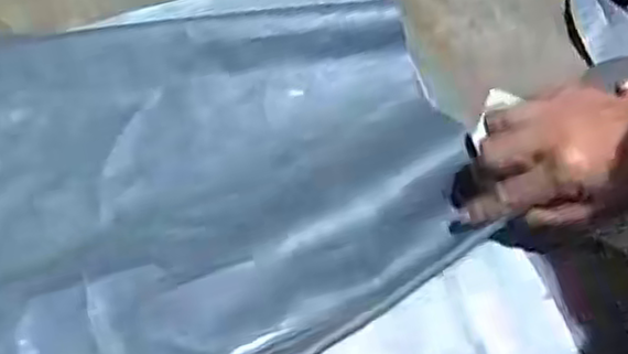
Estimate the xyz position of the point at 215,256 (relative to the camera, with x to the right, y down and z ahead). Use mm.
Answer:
(-70, 56, 531)

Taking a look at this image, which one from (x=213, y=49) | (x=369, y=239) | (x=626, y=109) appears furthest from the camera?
(x=213, y=49)

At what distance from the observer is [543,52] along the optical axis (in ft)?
2.094

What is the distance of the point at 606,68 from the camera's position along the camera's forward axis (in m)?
0.615

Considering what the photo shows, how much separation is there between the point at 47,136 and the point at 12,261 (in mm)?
102

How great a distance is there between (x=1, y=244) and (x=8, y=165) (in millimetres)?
64

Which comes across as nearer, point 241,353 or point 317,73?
point 241,353

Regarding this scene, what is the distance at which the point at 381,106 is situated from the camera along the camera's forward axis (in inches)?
23.81

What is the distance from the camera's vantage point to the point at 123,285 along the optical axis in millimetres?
521

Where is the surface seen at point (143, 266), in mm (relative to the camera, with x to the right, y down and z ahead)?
(-122, 63, 532)

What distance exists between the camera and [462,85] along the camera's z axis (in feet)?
2.066

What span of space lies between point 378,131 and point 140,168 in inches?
7.37

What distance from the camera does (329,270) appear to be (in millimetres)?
536

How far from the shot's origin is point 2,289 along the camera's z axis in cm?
52.6

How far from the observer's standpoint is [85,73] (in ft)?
1.938

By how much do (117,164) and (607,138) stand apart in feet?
1.144

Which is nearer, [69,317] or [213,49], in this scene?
[69,317]

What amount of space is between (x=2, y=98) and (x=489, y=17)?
413mm

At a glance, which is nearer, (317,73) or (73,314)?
(73,314)

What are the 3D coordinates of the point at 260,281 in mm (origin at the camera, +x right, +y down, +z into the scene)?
(-38, 73, 525)

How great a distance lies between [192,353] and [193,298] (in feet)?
0.120

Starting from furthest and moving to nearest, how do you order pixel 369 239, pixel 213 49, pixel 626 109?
pixel 213 49 → pixel 369 239 → pixel 626 109

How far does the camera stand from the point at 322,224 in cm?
54.3
